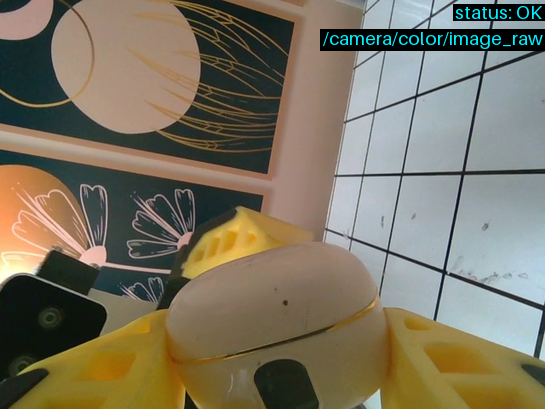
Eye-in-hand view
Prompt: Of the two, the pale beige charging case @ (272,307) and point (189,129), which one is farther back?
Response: The more distant is point (189,129).

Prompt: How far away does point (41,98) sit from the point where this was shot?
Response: Looks like 22.8 inches.

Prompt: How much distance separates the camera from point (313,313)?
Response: Estimated at 2.8 inches.

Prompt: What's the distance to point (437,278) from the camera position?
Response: 13.5 inches.

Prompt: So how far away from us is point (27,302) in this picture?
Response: It's 4.9 inches away.

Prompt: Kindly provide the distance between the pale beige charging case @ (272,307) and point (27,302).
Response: Roughly 4.2 inches.

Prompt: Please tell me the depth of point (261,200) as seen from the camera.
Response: Somewhere near 26.8 inches.

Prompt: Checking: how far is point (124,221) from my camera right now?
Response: Maybe 24.6 inches.

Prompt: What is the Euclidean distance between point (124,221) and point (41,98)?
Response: roughly 10.0 inches

